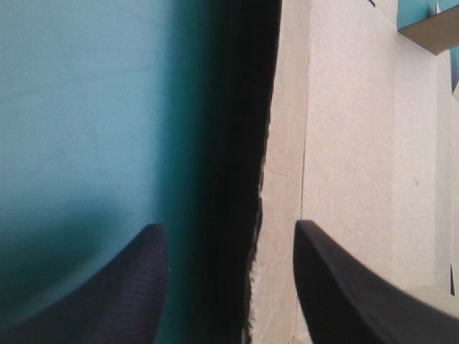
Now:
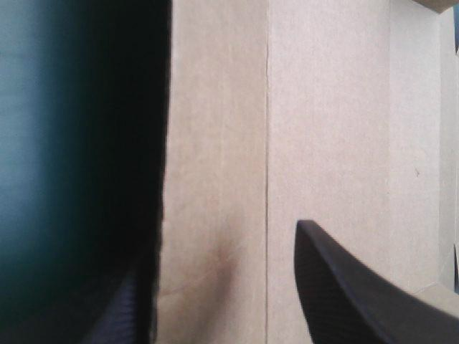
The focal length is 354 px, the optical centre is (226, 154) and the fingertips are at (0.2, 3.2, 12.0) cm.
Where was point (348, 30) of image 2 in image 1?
[364, 57]
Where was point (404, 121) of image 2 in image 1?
[406, 138]
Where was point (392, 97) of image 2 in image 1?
[396, 116]
